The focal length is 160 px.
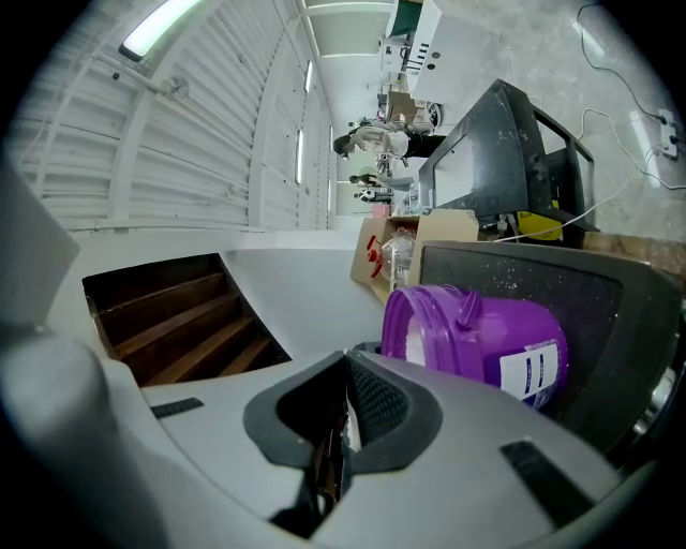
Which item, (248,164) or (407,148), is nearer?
(407,148)

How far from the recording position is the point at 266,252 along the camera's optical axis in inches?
59.66

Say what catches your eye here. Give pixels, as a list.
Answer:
- purple detergent tub (473,338)

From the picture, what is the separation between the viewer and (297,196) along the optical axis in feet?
11.850

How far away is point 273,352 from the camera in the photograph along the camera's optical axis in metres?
1.566

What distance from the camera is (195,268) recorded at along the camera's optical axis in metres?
1.179

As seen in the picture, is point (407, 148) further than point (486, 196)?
Yes

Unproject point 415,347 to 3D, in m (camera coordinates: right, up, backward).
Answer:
(0.088, -0.096, -0.191)

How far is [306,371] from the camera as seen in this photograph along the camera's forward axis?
0.071 metres

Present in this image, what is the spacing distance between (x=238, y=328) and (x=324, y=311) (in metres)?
0.810

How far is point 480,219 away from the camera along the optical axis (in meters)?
0.561

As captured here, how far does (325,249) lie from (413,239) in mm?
889

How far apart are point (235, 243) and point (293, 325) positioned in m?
1.077

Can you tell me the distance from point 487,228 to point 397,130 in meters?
1.704

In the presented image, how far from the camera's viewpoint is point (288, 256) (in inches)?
59.19

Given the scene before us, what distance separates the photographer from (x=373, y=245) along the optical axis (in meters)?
0.824

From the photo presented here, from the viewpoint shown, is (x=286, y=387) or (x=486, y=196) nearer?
(x=286, y=387)

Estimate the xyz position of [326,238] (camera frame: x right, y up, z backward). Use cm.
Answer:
(-23.9, 39.8, -181.0)
